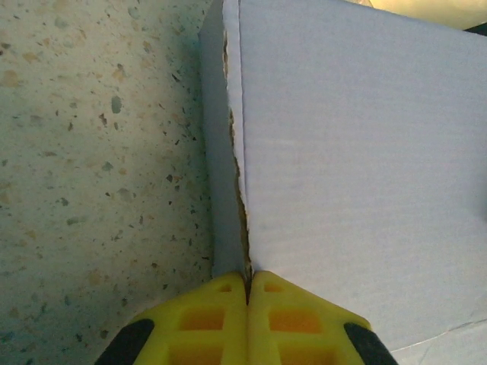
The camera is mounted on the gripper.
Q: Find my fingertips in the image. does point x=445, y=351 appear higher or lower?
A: Lower.
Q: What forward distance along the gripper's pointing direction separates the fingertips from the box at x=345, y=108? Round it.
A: 5 centimetres.
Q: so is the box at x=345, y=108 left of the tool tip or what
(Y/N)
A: N.
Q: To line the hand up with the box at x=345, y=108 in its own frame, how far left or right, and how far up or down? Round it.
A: Right 4 centimetres; up 5 centimetres.
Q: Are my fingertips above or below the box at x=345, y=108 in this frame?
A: Below.
